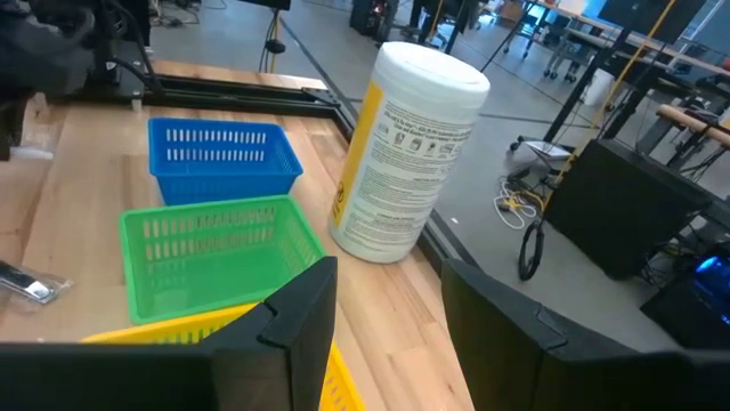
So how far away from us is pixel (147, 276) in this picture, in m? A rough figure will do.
0.3 m
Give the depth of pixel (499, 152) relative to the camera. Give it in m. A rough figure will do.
3.0 m
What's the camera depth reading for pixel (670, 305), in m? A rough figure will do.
1.8 m
